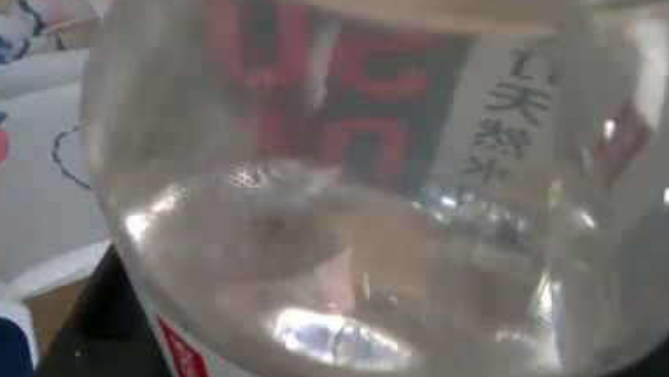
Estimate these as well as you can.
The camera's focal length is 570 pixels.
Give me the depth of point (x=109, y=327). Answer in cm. 8.2
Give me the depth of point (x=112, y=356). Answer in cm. 7.7
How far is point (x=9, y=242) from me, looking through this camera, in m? 0.206
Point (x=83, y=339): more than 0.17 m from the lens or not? No.
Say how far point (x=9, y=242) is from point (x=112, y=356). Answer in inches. 6.3
